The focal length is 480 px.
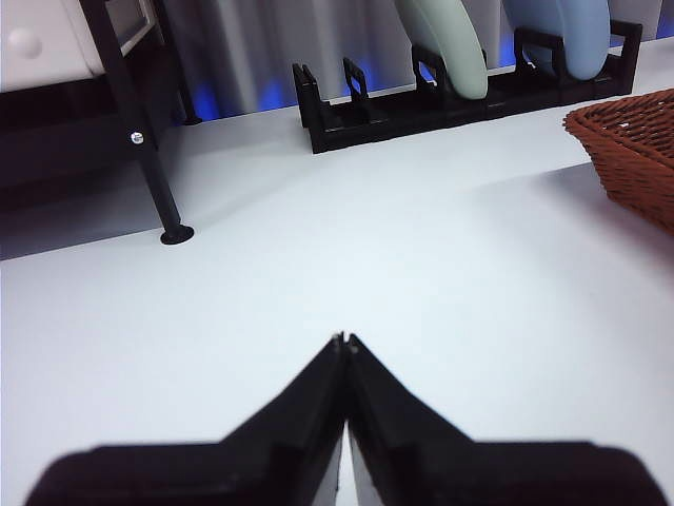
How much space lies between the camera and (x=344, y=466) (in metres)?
0.222

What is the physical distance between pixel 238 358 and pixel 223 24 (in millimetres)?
573

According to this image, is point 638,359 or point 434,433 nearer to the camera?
point 434,433

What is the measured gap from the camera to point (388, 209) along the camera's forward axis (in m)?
0.420

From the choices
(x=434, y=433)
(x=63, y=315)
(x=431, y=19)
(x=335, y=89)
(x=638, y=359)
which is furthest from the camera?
(x=335, y=89)

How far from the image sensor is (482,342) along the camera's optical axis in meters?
0.275

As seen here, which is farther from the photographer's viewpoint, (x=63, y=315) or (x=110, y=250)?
(x=110, y=250)

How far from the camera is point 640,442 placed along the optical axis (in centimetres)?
21.4

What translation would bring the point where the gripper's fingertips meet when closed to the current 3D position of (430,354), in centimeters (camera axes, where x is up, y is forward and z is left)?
(-3.1, 13.9, -4.8)

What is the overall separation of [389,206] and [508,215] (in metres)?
0.100

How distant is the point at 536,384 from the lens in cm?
24.6

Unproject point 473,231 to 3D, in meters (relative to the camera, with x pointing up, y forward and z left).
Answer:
(0.017, 0.374, -0.100)

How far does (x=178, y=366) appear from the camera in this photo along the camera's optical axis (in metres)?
0.289

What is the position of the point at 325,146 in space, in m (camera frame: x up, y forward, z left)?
(0.124, 0.550, 0.022)

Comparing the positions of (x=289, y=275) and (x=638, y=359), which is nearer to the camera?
(x=638, y=359)

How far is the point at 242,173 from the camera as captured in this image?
528 mm

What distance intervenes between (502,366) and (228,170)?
0.390 metres

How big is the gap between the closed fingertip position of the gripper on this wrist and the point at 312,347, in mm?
160

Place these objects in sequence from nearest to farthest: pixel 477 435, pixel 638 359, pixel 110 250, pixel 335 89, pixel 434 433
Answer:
pixel 434 433 → pixel 477 435 → pixel 638 359 → pixel 110 250 → pixel 335 89

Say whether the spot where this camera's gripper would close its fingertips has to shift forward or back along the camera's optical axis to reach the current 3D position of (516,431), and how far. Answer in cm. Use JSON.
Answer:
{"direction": "forward", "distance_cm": 9.3}

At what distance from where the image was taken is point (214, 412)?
10.12 inches

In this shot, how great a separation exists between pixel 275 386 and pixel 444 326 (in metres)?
0.106

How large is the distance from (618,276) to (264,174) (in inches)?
13.80

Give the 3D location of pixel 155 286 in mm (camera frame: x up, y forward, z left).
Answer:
(-25, 364, 144)

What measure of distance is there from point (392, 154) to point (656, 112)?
0.241 m

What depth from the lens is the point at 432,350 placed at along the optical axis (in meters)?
0.274

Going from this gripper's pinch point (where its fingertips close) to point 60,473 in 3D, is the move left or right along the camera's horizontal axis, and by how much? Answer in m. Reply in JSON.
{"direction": "left", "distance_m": 0.032}
